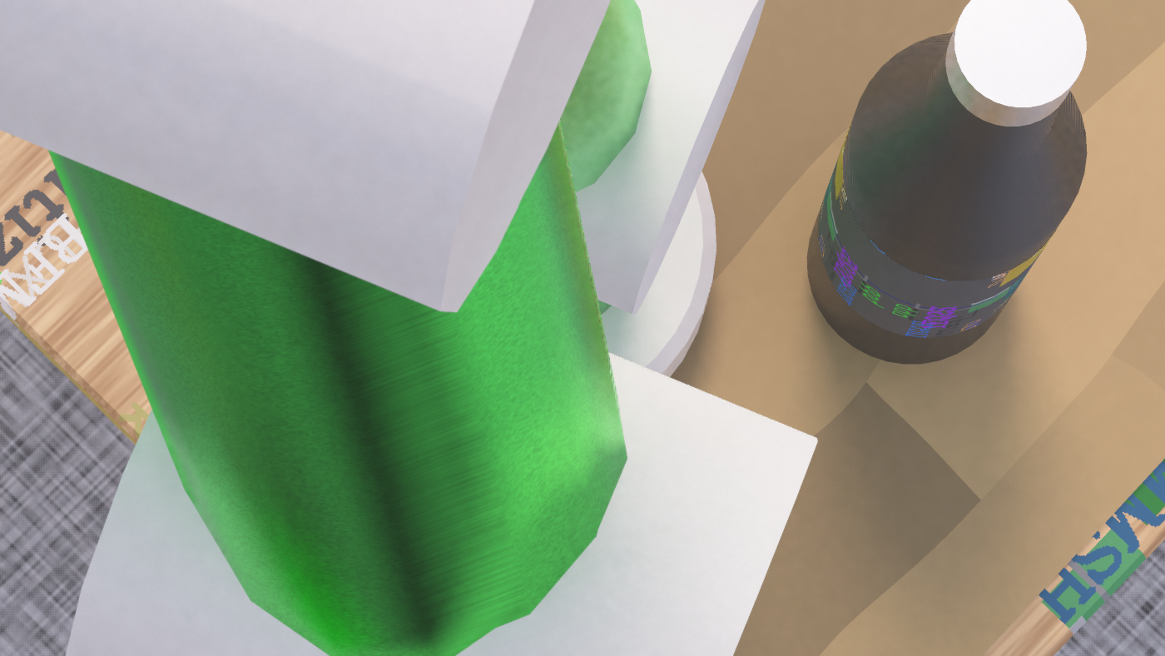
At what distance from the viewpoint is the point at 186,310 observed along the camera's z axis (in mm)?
431

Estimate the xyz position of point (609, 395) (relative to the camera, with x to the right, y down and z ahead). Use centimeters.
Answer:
(0.4, 0.9, 48.7)

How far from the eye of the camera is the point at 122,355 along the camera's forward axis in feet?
3.29

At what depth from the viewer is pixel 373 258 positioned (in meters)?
0.39

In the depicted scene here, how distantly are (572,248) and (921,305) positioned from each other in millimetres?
478

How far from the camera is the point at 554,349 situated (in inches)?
18.02

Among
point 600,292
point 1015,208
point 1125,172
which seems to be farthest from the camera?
point 1125,172

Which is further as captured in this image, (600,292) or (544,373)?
(600,292)

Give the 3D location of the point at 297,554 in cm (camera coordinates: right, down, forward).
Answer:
(-3.9, 3.1, 47.3)

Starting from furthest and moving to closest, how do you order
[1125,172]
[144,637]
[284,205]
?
[1125,172] → [144,637] → [284,205]

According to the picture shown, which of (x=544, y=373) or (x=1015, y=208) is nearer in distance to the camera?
(x=544, y=373)

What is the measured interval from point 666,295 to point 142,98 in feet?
1.97

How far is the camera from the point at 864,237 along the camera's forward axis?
2.946 feet

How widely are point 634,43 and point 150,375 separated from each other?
256mm

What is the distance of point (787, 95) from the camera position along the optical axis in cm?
102.1

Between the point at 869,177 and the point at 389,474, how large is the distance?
1.405ft

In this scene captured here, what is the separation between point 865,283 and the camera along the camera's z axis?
0.93 metres

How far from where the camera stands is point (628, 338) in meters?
0.97

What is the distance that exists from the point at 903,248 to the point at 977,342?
0.14 metres

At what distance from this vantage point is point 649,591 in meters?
0.49

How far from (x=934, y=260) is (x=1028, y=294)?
141 mm

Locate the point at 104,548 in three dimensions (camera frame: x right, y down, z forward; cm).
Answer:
(-6.9, 3.2, 49.8)
